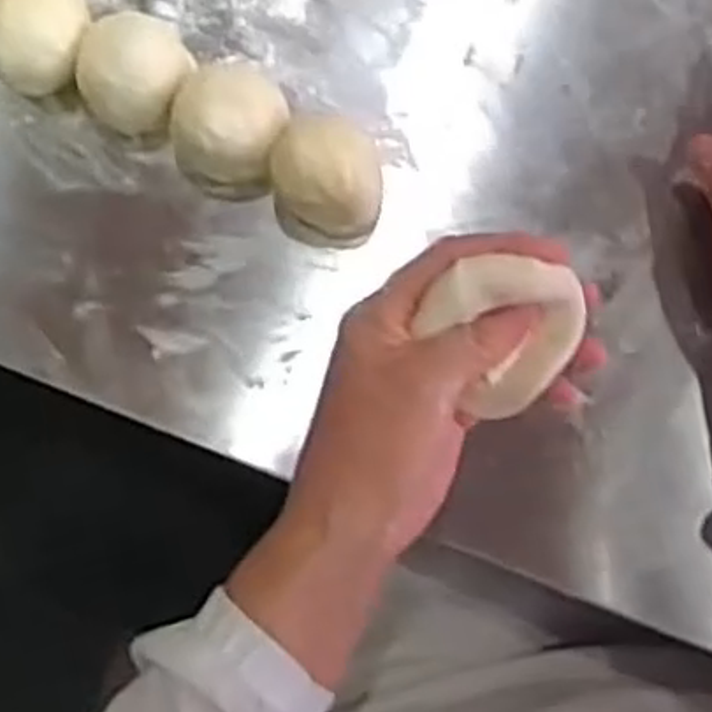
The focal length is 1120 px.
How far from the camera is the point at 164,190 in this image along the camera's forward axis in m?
0.564

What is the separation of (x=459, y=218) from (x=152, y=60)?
165 millimetres

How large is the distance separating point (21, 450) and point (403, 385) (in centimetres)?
100.4

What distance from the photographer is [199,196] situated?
560 mm

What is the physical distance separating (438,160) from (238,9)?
0.127 meters

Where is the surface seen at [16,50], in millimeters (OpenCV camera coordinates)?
(-156, -141, 520)

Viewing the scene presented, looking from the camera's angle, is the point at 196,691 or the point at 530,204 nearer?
the point at 196,691

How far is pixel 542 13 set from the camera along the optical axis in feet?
1.841

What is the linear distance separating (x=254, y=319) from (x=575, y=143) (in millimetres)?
183

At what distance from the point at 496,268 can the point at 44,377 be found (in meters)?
0.235

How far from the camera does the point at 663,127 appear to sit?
556mm

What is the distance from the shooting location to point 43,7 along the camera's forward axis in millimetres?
519

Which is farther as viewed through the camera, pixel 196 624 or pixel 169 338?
pixel 169 338

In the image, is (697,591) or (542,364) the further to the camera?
(697,591)

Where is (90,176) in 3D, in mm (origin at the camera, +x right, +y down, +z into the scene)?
(-133, -90, 564)

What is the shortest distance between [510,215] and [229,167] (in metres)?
0.140

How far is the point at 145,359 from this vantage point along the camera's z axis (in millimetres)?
547

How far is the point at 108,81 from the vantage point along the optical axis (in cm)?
52.0

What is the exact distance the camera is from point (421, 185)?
0.558 metres

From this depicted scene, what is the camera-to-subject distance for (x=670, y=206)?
21.61 inches

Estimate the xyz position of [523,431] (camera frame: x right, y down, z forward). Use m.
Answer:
(0.080, 0.036, 0.535)
